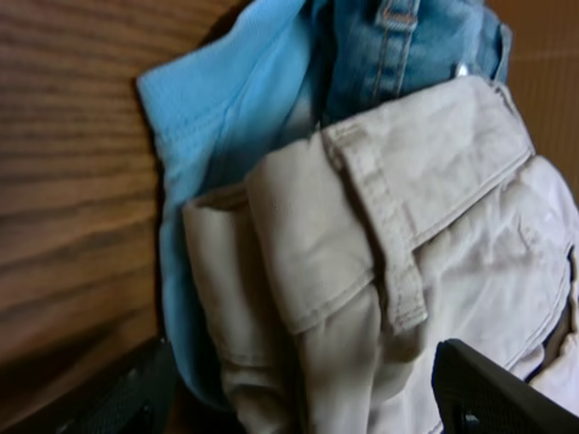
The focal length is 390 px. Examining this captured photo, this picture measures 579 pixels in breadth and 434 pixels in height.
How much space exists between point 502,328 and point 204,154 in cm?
10.2

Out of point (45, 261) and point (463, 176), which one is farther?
point (463, 176)

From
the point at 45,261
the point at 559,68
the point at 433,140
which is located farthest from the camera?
the point at 559,68

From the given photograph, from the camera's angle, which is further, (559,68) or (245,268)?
(559,68)

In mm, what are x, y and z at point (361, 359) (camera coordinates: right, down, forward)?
(17, 34, 93)

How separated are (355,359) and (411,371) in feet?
0.06

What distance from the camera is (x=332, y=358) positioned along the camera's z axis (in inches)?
3.57

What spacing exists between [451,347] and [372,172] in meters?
0.04

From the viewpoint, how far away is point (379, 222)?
0.304ft

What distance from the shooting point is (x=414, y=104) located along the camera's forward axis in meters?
0.11

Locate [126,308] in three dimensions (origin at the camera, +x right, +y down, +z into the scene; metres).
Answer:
(-0.044, 0.024, 0.106)

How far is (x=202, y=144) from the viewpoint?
111mm

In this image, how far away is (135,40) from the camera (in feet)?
0.34

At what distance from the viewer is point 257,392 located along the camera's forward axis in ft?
0.34

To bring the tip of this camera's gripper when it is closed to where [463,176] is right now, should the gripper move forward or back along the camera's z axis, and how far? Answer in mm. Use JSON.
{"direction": "forward", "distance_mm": 20}

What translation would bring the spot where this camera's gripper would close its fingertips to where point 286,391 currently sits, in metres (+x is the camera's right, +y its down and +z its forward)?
(-0.004, 0.010, 0.005)

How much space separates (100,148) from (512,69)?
39.3 centimetres

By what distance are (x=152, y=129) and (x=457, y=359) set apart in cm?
9.4

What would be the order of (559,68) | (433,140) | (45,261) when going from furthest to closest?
(559,68) > (433,140) > (45,261)

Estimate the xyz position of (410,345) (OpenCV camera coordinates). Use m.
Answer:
(0.030, 0.032, 0.096)

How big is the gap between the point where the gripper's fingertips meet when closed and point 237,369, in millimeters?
19

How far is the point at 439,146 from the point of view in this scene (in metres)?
0.11

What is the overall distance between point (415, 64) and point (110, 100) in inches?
3.69

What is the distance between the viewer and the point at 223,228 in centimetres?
9.8

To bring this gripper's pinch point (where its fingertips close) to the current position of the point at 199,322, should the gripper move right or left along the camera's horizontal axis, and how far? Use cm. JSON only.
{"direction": "left", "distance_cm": 2.9}

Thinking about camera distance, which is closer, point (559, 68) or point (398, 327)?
point (398, 327)

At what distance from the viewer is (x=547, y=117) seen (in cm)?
36.1
